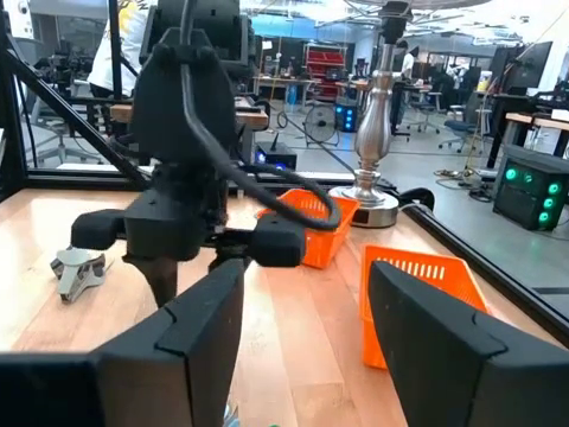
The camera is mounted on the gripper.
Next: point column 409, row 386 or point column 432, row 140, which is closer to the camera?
point column 409, row 386
